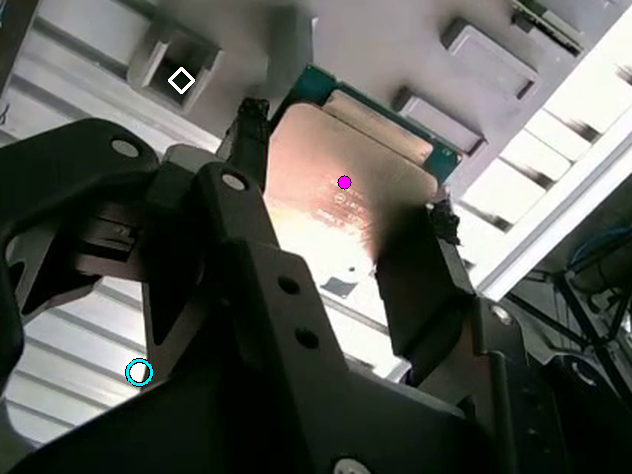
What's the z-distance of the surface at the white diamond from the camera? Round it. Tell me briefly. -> Estimated at 13 inches.
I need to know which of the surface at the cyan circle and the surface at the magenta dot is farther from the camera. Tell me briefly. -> Probably the surface at the cyan circle.
